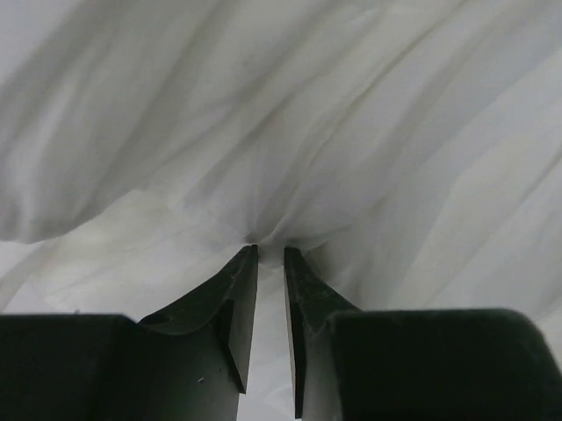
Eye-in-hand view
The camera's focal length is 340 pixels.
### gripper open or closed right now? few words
Mostly closed, small gap between fingertips

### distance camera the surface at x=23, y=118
Approximately 12.6 cm

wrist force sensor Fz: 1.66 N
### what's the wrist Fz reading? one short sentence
The wrist Fz reading is 1.66 N.

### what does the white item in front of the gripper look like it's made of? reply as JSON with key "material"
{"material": "fabric"}

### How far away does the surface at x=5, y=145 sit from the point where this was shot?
Approximately 13.1 cm

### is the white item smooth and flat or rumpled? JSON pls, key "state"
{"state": "rumpled"}

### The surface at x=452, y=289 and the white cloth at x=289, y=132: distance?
Approximately 10.1 cm

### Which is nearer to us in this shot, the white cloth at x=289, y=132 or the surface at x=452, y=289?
The white cloth at x=289, y=132

